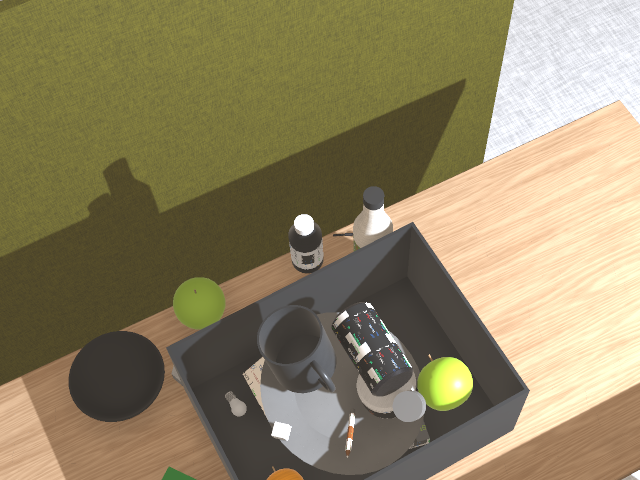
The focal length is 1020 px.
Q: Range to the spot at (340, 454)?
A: 1.41 meters.
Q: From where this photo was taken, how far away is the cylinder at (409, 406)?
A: I'd estimate 1.38 meters.
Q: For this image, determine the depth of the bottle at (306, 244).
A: Close to 1.57 meters.
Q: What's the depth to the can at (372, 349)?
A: I'd say 1.39 meters.
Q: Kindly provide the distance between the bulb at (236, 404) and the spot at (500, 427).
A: Around 0.39 meters.
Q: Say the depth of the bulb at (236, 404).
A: Roughly 1.52 meters from the viewpoint.
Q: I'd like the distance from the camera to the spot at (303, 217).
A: Its depth is about 1.56 meters.
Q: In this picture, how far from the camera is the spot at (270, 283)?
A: The depth is 1.64 meters.
